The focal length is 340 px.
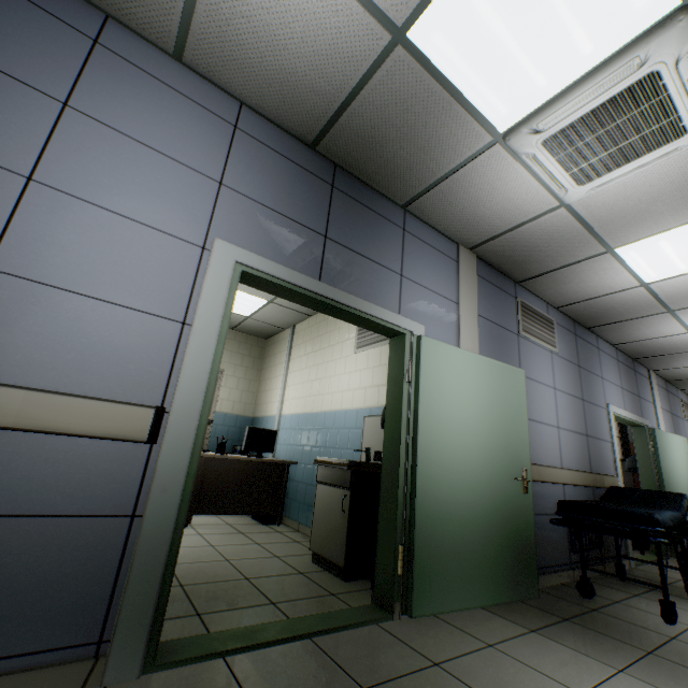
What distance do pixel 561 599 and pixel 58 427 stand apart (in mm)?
4047

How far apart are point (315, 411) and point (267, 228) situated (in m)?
3.29

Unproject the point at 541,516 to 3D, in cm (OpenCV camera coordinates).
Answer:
(208, 182, 363)

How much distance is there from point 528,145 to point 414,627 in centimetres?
338

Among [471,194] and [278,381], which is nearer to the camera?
[471,194]

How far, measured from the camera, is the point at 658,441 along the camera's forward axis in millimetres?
6059

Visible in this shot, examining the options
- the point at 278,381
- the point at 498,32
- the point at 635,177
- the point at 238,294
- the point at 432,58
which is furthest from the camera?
the point at 278,381

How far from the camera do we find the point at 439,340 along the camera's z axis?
3.22 meters

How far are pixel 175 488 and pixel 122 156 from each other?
1.82 meters

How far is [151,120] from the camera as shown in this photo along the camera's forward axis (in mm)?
2045

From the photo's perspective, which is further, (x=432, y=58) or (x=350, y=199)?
(x=350, y=199)

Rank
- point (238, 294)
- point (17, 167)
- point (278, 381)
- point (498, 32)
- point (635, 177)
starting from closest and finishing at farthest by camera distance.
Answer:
point (17, 167) < point (498, 32) < point (635, 177) < point (238, 294) < point (278, 381)

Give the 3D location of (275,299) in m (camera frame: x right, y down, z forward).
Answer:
(-1.10, -0.72, 5.54)

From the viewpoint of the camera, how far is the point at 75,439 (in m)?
1.56

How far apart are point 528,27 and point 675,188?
6.32ft

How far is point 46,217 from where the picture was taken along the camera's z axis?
5.43 feet

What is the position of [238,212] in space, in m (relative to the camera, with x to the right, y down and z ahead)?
(-0.70, -0.87, 2.26)

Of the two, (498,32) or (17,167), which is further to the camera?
(498,32)

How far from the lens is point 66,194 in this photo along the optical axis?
1.72m

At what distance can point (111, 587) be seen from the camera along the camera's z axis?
153 centimetres

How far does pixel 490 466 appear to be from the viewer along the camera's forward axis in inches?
118

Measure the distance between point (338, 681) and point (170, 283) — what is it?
2.17 meters

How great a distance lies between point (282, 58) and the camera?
213cm
